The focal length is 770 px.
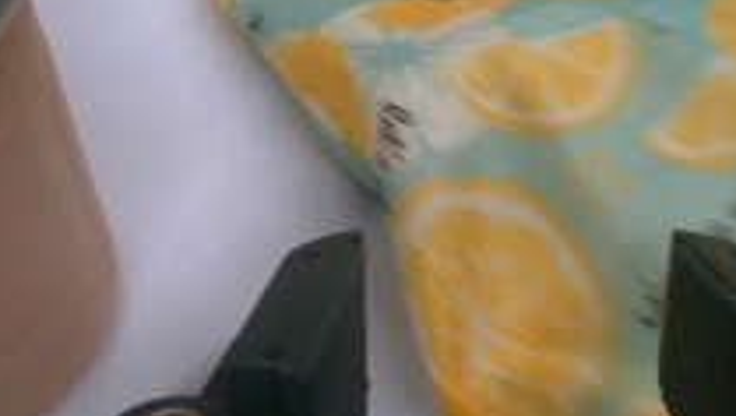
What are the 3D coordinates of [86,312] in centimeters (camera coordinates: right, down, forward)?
(-4.5, 1.7, 12.7)

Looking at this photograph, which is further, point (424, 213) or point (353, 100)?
point (353, 100)

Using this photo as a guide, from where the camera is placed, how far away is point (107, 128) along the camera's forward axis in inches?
6.89

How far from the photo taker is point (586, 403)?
0.362 ft

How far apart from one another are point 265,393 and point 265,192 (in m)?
0.097

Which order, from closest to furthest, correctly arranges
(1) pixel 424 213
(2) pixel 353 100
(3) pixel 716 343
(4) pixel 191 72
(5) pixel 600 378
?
1. (3) pixel 716 343
2. (5) pixel 600 378
3. (1) pixel 424 213
4. (2) pixel 353 100
5. (4) pixel 191 72

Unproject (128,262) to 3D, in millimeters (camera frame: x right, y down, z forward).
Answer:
(-46, 11, 155)

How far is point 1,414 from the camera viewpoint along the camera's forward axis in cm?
12.4

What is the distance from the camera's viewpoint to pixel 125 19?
0.636 feet

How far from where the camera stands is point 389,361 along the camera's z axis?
13.5 centimetres

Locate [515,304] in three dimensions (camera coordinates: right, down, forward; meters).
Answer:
(0.025, 0.016, 0.124)

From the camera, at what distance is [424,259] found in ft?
0.432

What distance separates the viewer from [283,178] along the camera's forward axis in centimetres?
16.7

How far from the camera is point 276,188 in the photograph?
165 millimetres

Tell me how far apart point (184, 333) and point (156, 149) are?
4.5cm

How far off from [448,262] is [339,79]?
0.167ft

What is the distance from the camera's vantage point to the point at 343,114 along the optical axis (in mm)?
160

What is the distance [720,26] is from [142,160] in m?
0.146

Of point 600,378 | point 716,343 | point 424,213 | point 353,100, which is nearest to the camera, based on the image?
point 716,343

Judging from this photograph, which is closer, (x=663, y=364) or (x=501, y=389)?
(x=663, y=364)

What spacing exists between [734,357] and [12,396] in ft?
0.346

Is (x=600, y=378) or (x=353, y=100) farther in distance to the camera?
(x=353, y=100)

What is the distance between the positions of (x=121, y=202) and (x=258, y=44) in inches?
1.90
